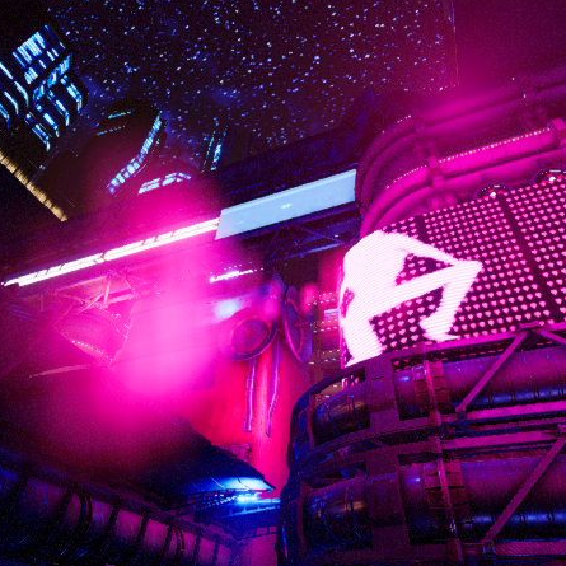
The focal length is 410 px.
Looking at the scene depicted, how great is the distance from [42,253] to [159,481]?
126ft

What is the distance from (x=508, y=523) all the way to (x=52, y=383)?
947 centimetres

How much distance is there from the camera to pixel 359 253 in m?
16.5

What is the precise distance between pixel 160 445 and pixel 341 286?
9.53 meters

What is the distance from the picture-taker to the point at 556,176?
15790 mm

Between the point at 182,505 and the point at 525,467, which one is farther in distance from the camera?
the point at 182,505

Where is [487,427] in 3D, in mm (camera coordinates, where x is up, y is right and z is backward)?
(-3457, 4869, -9394)

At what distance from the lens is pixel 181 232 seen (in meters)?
36.1

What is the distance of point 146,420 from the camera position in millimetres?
9579

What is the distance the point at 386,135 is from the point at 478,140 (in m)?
4.67

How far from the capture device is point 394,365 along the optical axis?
12.3 meters

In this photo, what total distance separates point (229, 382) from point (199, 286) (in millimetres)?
10423

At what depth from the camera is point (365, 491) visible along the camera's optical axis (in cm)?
885

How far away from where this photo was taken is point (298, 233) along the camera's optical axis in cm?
3218

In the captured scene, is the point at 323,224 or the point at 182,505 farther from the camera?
the point at 323,224

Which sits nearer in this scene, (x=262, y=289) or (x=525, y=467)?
(x=525, y=467)

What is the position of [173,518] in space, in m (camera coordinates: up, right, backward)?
(-8.73, -4.03, -14.79)

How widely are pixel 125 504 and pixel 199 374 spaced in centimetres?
1366

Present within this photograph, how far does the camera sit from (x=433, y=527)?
26.1ft

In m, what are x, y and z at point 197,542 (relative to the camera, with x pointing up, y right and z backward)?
(-10.42, -3.39, -15.94)

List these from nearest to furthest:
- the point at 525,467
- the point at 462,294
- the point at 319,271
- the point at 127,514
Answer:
the point at 525,467, the point at 462,294, the point at 127,514, the point at 319,271

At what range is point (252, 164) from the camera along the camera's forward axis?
35.6m

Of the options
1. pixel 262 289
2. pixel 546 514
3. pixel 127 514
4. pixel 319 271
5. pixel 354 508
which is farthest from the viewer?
pixel 319 271
